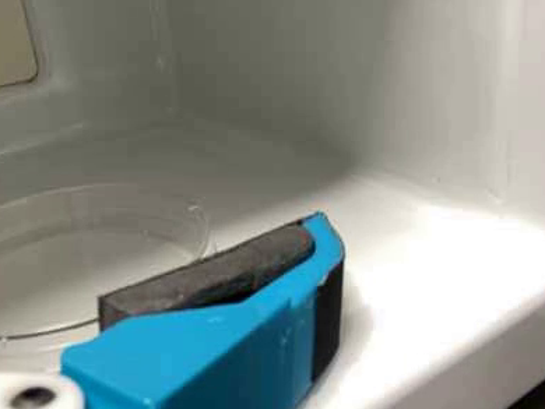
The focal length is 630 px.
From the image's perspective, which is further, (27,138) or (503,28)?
(27,138)

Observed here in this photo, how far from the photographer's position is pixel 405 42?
0.653 ft

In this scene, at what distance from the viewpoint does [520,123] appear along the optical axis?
176 millimetres

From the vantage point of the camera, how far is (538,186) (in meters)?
0.177

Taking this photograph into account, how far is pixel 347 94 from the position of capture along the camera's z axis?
226 mm

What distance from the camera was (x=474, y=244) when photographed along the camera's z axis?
178 mm

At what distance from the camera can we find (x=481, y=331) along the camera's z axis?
149mm

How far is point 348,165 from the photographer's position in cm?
23.5

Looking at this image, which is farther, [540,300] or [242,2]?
[242,2]

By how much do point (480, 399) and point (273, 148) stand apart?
0.133 m

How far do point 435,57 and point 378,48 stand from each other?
2.3 centimetres

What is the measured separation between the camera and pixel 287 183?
0.741 ft

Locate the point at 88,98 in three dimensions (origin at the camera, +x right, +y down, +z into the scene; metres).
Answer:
(-0.089, -0.051, 0.297)

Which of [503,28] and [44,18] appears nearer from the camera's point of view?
[503,28]

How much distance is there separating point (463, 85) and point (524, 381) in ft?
0.268

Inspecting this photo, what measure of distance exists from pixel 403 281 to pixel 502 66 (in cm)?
6.5

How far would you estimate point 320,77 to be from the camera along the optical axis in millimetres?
234

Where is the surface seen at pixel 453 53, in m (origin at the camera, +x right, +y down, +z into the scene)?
(0.053, -0.044, 0.186)

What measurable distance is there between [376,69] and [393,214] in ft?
0.165

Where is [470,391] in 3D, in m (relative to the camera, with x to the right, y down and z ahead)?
(0.045, 0.042, 0.151)
